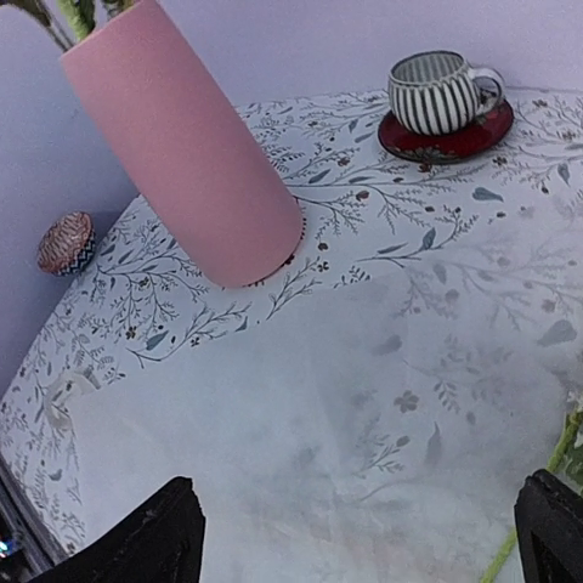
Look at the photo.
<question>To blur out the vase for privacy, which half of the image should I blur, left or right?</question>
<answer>left</answer>
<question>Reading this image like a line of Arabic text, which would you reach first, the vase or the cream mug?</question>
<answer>the cream mug</answer>
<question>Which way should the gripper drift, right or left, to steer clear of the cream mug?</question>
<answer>left</answer>
